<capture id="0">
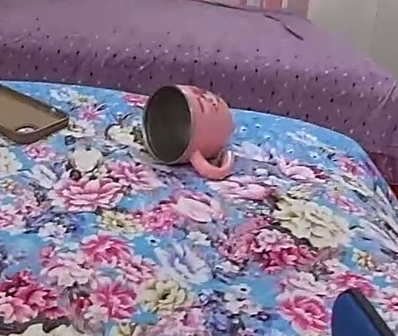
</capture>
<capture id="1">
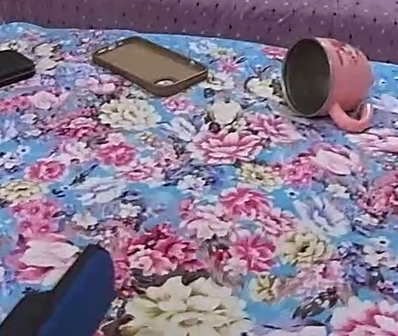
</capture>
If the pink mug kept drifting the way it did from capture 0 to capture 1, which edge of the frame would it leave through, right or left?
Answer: right
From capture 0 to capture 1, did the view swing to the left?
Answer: yes
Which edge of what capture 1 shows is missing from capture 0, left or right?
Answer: left
